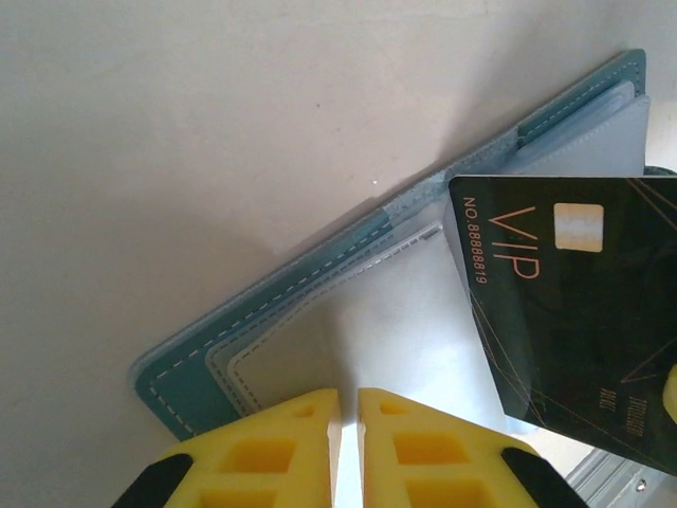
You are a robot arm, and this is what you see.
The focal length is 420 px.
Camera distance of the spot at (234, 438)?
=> Approximately 0.068 meters
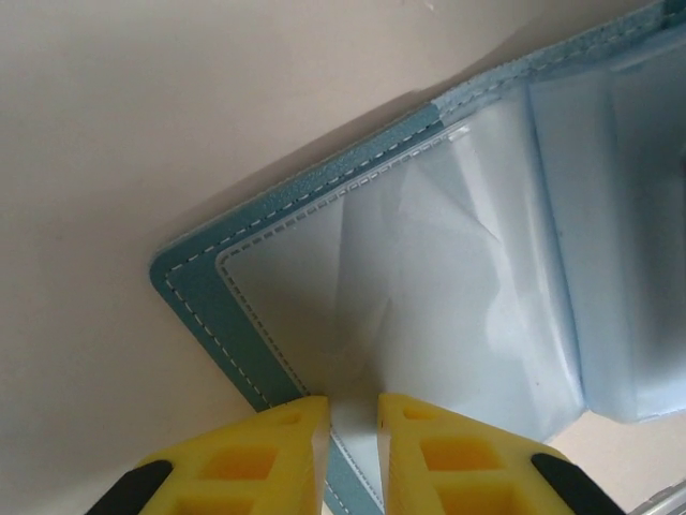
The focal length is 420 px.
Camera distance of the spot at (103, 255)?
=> Approximately 0.071 meters
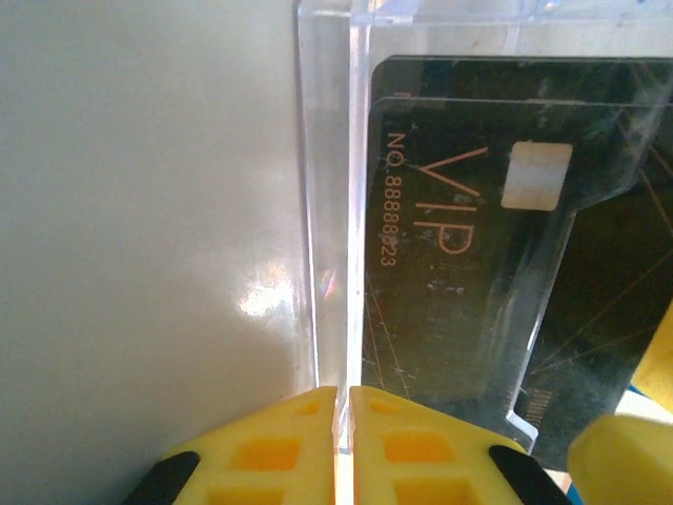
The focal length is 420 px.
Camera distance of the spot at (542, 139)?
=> Approximately 0.064 meters
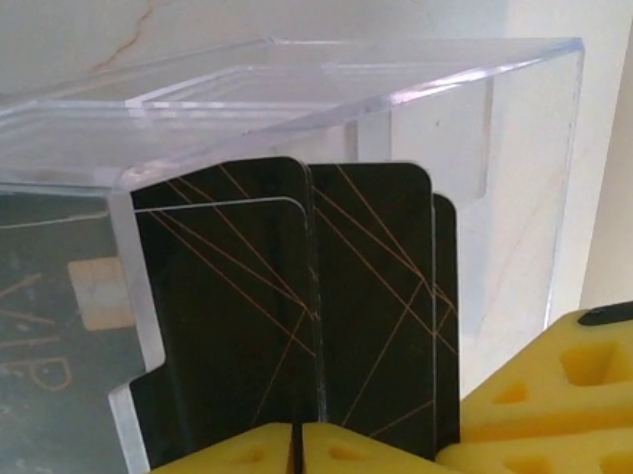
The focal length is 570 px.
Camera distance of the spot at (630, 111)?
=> Approximately 0.543 meters
